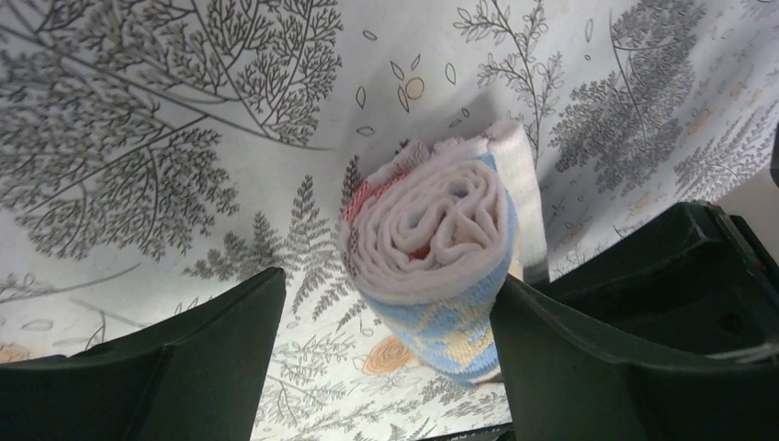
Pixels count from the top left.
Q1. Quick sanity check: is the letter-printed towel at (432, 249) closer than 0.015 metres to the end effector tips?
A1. No.

